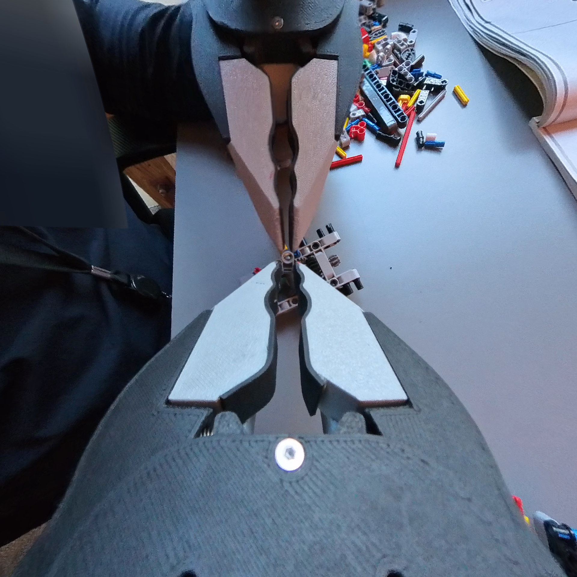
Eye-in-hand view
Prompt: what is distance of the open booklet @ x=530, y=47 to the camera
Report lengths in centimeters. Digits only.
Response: 20.2

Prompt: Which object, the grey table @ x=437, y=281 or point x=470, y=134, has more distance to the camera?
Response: point x=470, y=134

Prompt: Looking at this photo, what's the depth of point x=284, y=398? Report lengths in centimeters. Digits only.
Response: 17.7

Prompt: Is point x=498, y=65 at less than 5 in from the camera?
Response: no

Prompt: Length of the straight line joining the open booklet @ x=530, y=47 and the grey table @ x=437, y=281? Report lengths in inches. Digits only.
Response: 8.5

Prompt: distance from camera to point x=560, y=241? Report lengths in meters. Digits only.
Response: 0.172

